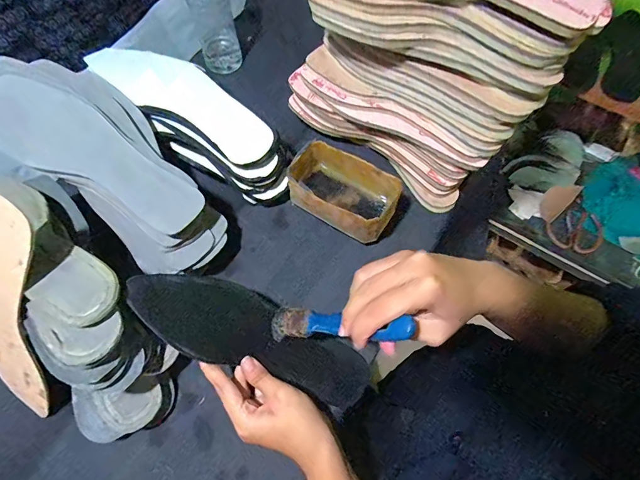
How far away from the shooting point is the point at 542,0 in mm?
285

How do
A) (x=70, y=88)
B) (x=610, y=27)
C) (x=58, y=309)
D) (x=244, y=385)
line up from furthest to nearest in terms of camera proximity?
(x=610, y=27), (x=70, y=88), (x=244, y=385), (x=58, y=309)

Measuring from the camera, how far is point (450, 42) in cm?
33.7

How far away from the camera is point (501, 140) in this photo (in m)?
0.382

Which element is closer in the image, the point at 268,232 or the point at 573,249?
the point at 268,232

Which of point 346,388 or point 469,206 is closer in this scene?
point 346,388

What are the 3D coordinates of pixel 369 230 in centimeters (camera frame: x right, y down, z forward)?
(5.4, -1.0, 39.8)

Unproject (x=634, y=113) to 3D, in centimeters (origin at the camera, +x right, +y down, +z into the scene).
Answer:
(48.8, -19.7, 56.5)

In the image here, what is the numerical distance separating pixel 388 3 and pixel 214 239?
28.6cm

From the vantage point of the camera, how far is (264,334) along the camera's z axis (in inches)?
14.63

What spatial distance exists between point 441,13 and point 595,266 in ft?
2.070

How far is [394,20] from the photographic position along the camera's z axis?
1.109 feet

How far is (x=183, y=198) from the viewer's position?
1.224ft

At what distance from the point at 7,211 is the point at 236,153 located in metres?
0.219

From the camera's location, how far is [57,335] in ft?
0.965

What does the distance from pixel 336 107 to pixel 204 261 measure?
238mm

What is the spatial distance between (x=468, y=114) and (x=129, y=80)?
0.416m

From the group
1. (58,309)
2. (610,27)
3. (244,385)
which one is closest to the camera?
(58,309)

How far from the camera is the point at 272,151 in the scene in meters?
0.428

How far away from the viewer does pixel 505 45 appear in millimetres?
314

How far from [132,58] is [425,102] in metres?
0.391

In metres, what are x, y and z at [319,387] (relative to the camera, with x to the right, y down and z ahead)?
(-0.001, 0.150, 0.368)

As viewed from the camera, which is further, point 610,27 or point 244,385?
point 610,27
